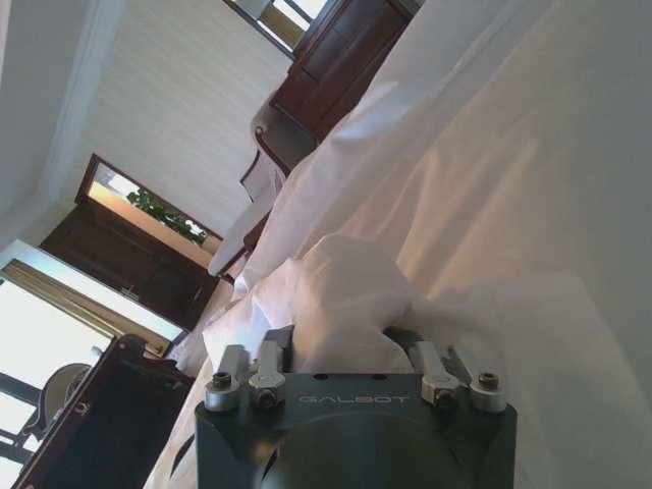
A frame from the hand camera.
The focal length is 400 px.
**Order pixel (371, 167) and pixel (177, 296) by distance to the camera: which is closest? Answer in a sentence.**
Between pixel (371, 167) and pixel (177, 296), the one that comes first in depth is pixel (371, 167).

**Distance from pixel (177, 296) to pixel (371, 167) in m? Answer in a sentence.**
Between pixel (371, 167) and pixel (177, 296), the distance is 5.02 m.

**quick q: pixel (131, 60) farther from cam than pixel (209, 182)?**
No

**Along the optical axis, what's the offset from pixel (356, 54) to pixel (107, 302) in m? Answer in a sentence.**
The additional distance from the camera to pixel (107, 302), beyond pixel (356, 54), is 2.06 m.

